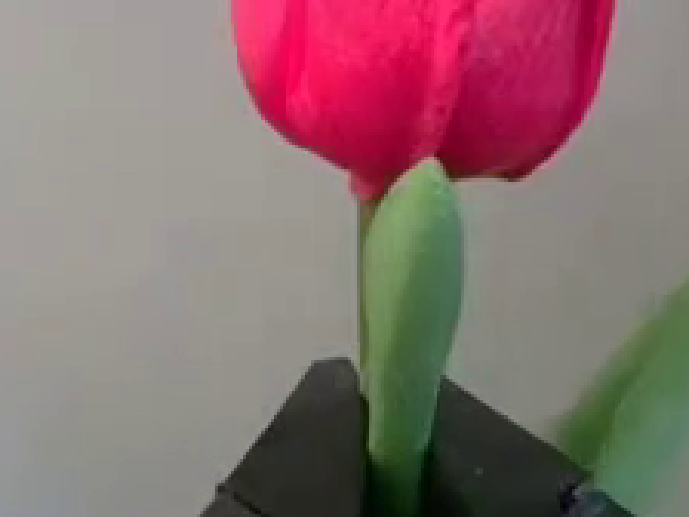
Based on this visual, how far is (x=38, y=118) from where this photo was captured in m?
0.277

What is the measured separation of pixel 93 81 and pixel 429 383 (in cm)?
21.4

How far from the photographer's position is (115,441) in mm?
272

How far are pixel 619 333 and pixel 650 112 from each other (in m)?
0.053

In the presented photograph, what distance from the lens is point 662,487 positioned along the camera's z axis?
0.242 meters

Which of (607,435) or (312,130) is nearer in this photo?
(312,130)

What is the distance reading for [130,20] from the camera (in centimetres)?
27.0

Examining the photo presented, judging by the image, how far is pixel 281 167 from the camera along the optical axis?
26.1cm

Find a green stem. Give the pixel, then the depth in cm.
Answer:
(410, 309), 7.8 cm

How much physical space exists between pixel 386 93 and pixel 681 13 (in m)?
0.188

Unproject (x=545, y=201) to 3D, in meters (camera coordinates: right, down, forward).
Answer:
(0.049, -0.014, 0.247)

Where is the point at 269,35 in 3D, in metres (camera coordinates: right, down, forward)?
(-0.006, -0.018, 0.078)

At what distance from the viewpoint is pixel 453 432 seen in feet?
0.275

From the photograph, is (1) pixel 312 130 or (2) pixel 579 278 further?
(2) pixel 579 278

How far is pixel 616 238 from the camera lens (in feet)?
0.801

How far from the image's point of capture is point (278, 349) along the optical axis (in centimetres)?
26.1

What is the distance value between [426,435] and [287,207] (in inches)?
7.16
